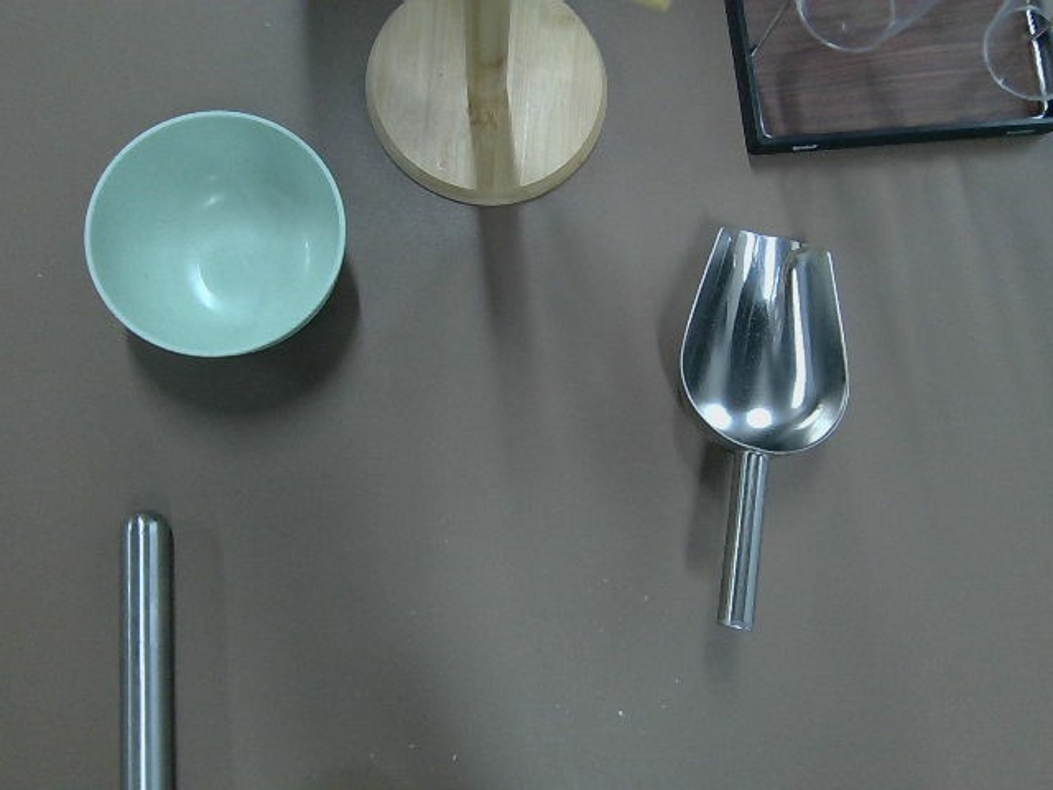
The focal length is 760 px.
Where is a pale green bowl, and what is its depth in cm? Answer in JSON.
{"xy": [214, 226], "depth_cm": 45.0}
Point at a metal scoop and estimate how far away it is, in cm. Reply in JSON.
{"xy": [762, 354], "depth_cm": 44.8}
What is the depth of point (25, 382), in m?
0.44
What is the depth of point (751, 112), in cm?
48.3
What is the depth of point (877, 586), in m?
0.46
